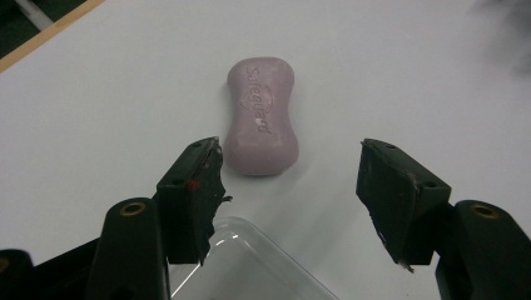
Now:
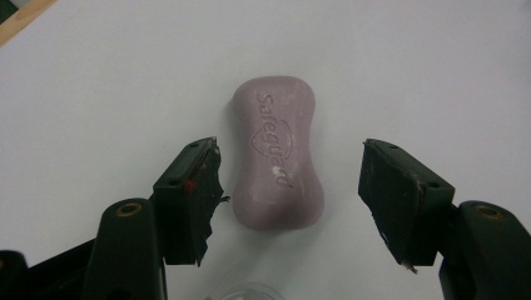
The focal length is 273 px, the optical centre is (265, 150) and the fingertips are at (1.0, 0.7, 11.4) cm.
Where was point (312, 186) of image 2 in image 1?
[287, 135]
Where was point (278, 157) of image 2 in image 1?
[260, 111]
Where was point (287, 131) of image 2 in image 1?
[268, 93]
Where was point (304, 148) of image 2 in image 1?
[283, 107]
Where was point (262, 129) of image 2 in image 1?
[249, 92]
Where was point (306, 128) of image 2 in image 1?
[285, 93]
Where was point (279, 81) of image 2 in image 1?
[265, 60]
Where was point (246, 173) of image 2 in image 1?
[234, 124]
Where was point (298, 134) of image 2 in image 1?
[278, 96]
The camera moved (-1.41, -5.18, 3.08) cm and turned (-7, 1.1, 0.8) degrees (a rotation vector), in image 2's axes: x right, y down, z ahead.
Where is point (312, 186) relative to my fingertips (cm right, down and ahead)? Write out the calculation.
Same point in image 1: (287, 135)
Lens distortion: small
Corrected for the turn = (287, 135) rotated by (7, -1.1, -0.8) degrees = (282, 101)
Parallax in y = 101 - 186 = -85 px
Pixels from centre = 101 - 150 = -49 px
Depth = (focal length * move down - pixels from centre * move ahead) / parallax = (273 * (-5.18) - (-49) * 3.08) / (-85) = (-1414.14 - (-150.92)) / (-85) = -1263.22 / (-85) = 14.9 cm
Right of the camera = (x - centre x) * depth / focal length = (312 - 265) * 14.9 / 273 = 2.6 cm
Down from the camera = (y - centre y) * depth / focal length = (186 - 150) * 14.9 / 273 = 2.0 cm
Offset = (right, down, depth) - fingertips = (2.6, 2.0, 14.9) - (1.0, 0.7, 11.4) = (1.6, 1.3, 3.5) cm
Would the fingertips close on that exact spot? no
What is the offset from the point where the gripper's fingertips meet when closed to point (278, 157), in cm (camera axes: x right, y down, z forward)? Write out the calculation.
Same point in image 1: (260, 111)
Lens distortion: small
Corrected for the turn = (260, 111) rotated by (7, -1.1, -0.8) degrees = (254, 76)
Parallax in y = 76 - 157 = -81 px
Pixels from centre = 76 - 150 = -74 px
Depth = (focal length * move down - pixels from centre * move ahead) / parallax = (273 * (-5.18) - (-74) * 3.08) / (-81) = (-1414.14 - (-227.92)) / (-81) = -1186.22 / (-81) = 14.6 cm
Right of the camera = (x - centre x) * depth / focal length = (278 - 265) * 14.6 / 273 = 0.7 cm
Down from the camera = (y - centre y) * depth / focal length = (157 - 150) * 14.6 / 273 = 0.4 cm
Offset = (right, down, depth) - fingertips = (0.7, 0.4, 14.6) - (1.0, 0.7, 11.4) = (-0.3, -0.3, 3.2) cm
Would the fingertips close on that exact spot? no
